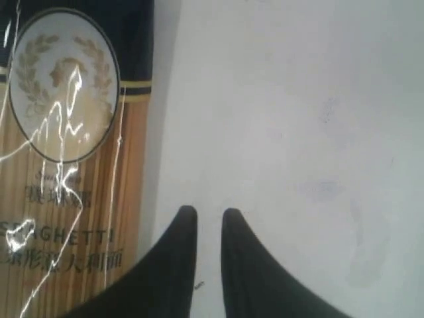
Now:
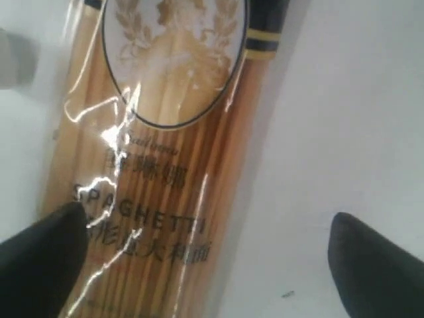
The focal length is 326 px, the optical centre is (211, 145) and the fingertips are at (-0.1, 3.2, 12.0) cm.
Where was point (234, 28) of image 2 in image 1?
[110, 82]
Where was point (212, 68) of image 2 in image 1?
[98, 112]
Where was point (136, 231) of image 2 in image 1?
[57, 251]
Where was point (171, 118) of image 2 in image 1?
[73, 154]
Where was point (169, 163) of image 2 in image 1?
[76, 190]
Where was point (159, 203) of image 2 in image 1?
[72, 224]
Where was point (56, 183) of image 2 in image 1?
out of view
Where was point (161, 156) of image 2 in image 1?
[68, 185]
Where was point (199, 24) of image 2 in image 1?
[84, 82]
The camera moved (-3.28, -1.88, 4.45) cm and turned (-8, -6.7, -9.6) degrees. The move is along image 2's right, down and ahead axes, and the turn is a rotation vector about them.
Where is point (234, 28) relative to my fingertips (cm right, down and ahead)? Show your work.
In image 1: (110, 82)
Lens distortion: small
Corrected for the turn = (110, 82) rotated by (8, 6.7, 9.6) degrees = (163, 22)
Shift in x = 163 - 234 = -71 px
Pixels from centre = 163 - 211 = -48 px
Depth = (focal length × move right - pixels from centre × move ahead) / shift = (326 × (-3.28) - (-48) × 4.45) / (-71) = (-1069.28 - (-213.6)) / (-71) = -855.68 / (-71) = 12.1 cm
Right of the camera = (x - centre x) × depth / focal length = (234 - 211) × 12.1 / 326 = 0.9 cm
Down from the camera = (y - centre y) × depth / focal length = (28 - 145) × 12.1 / 326 = -4.3 cm
From the fingertips = (right, down, depth) - fingertips = (0.9, -4.3, 12.1) - (-0.1, 3.2, 12.0) = (1.0, -7.5, 0.1) cm
Between the fingers? no
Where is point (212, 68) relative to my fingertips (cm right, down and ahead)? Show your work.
In image 1: (98, 112)
Lens distortion: small
Corrected for the turn = (98, 112) rotated by (8, 6.7, 9.6) degrees = (147, 52)
Shift in x = 147 - 212 = -65 px
Pixels from centre = 147 - 211 = -64 px
Depth = (focal length × move right - pixels from centre × move ahead) / shift = (326 × (-3.28) - (-64) × 4.45) / (-65) = (-1069.28 - (-284.8)) / (-65) = -784.48 / (-65) = 12.1 cm
Right of the camera = (x - centre x) × depth / focal length = (212 - 211) × 12.1 / 326 = 0.0 cm
Down from the camera = (y - centre y) × depth / focal length = (68 - 145) × 12.1 / 326 = -2.9 cm
From the fingertips = (right, down, depth) - fingertips = (0.0, -2.9, 12.1) - (-0.1, 3.2, 12.0) = (0.1, -6.1, 0.1) cm
Between the fingers? no
